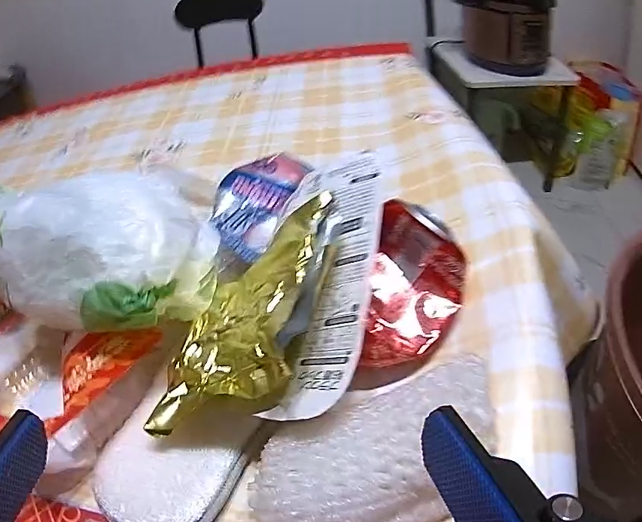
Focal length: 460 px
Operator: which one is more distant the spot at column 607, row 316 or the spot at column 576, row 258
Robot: the spot at column 576, row 258
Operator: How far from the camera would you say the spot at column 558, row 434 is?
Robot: 21.9 cm
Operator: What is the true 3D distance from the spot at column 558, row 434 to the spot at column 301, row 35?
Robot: 146.9 cm
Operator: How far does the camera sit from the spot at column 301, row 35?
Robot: 141.6 cm
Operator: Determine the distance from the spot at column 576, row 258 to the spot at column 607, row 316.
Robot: 109.1 cm
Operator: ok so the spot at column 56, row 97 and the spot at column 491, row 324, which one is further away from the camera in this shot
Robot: the spot at column 56, row 97
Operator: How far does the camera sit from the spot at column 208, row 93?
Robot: 61.6 cm
